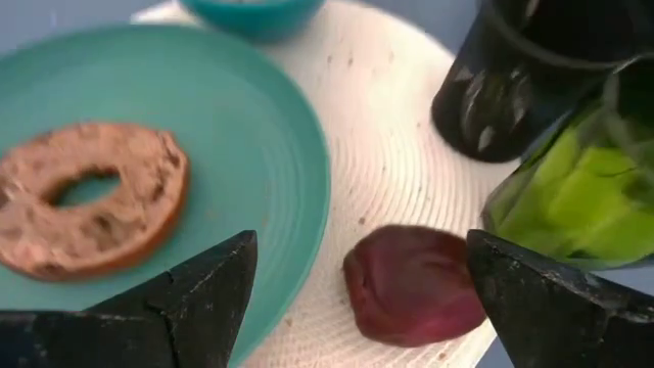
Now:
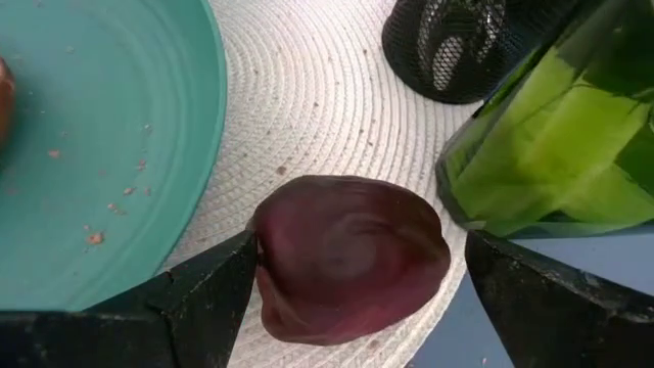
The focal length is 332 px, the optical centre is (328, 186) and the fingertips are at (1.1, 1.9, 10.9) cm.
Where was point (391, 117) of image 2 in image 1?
[443, 176]
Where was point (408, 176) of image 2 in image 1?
[460, 222]
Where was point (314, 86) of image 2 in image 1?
[381, 154]
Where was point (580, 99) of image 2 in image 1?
[588, 170]
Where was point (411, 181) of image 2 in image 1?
[463, 226]
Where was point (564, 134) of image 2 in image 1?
[577, 195]
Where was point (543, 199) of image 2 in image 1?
[568, 242]
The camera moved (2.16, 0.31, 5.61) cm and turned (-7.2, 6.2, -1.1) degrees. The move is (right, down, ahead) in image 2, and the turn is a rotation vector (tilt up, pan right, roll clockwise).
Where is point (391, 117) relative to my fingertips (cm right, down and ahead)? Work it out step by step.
Same point in image 1: (443, 176)
Lens distortion: small
With the camera's turn undone = (443, 176) rotated by (7.2, -6.2, 1.1) degrees = (406, 137)
Shift in y = 137 - 117 = 20 px
Pixels from centre = 137 - 186 = -49 px
Depth = (focal length · move down - pixels from centre · move ahead) / shift = (332 · 0.31 - (-49) · 5.61) / 20 = (102.92 - (-274.89)) / 20 = 377.81 / 20 = 18.9 cm
Right of the camera = (x - centre x) · depth / focal length = (391 - 328) · 18.9 / 332 = 3.6 cm
Down from the camera = (y - centre y) · depth / focal length = (117 - 186) · 18.9 / 332 = -3.9 cm
Offset = (right, down, depth) - fingertips = (3.6, -3.9, 18.9) - (1.1, 1.9, 10.9) = (2.5, -5.8, 8.0) cm
Would closing now pinch that exact spot? no
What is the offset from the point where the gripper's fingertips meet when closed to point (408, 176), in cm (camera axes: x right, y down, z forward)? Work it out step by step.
Same point in image 1: (460, 222)
Lens distortion: small
With the camera's turn undone = (460, 222) rotated by (7.2, -6.2, 1.1) degrees = (419, 182)
Shift in x = 419 - 408 = 11 px
Pixels from centre = 419 - 328 = 91 px
Depth = (focal length · move right - pixels from centre · move ahead) / shift = (332 · 2.16 - 91 · 5.61) / 11 = (717.12 - 510.51) / 11 = 206.61 / 11 = 18.8 cm
Right of the camera = (x - centre x) · depth / focal length = (408 - 328) · 18.8 / 332 = 4.5 cm
Down from the camera = (y - centre y) · depth / focal length = (176 - 186) · 18.8 / 332 = -0.6 cm
Offset = (right, down, depth) - fingertips = (4.5, -0.6, 18.8) - (1.1, 1.9, 10.9) = (3.4, -2.5, 7.9) cm
Would closing now pinch that exact spot? no
